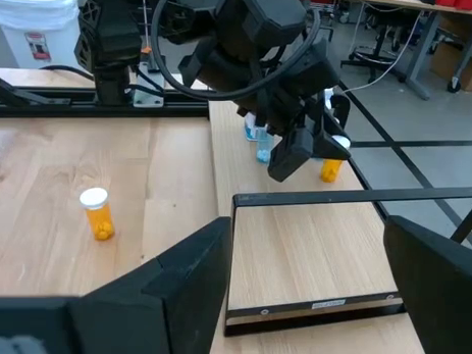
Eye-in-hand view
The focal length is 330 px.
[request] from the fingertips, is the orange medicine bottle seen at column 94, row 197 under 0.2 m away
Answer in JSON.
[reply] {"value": false}
